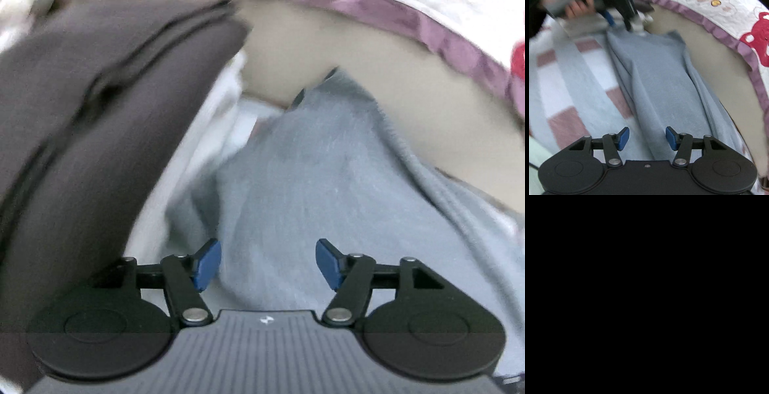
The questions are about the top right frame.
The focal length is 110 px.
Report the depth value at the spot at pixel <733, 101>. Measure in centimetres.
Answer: 35.8 cm
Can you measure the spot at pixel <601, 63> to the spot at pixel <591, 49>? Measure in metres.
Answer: 0.060 m
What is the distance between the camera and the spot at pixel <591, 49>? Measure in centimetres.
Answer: 23.2 cm
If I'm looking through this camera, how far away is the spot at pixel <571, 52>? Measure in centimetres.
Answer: 19.8 cm
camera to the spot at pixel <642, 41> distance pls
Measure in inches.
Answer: 13.7 in
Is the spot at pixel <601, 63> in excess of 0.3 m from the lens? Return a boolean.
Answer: false
